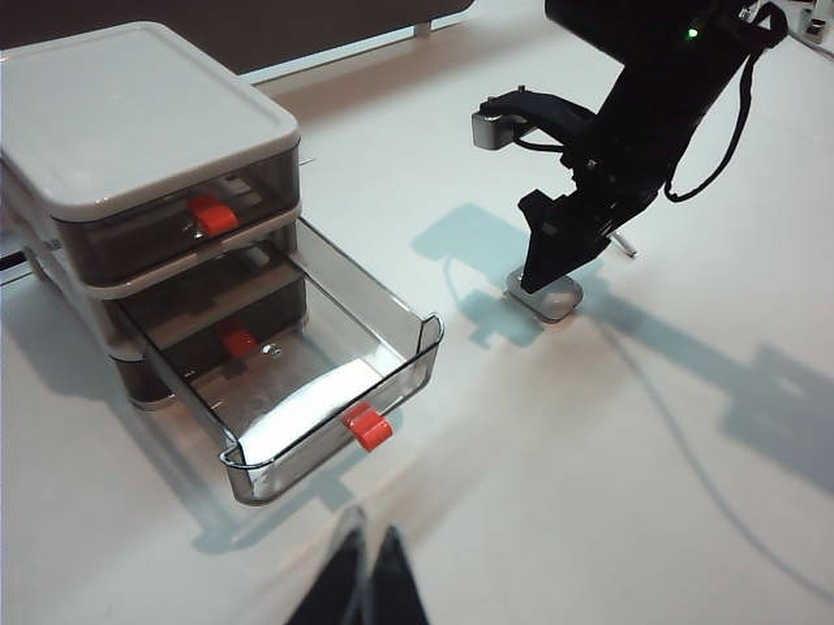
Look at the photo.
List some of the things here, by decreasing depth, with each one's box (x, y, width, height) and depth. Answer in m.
- white object: [240, 358, 142, 107], 0.390 m
- plastic drawer organizer: [0, 22, 443, 482], 0.280 m

